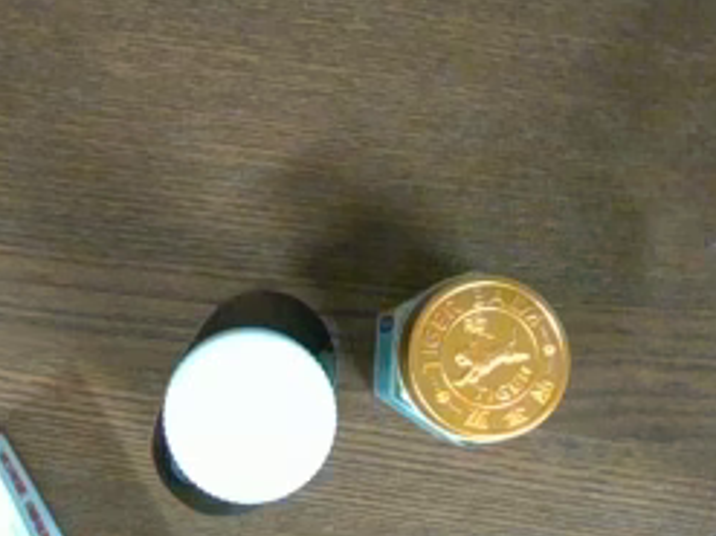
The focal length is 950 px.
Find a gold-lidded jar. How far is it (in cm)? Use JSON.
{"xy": [468, 337], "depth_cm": 22.1}
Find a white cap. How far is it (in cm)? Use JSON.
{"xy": [250, 401], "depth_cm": 16.2}
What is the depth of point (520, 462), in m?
0.27
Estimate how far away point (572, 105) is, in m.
0.28
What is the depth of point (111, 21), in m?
0.28
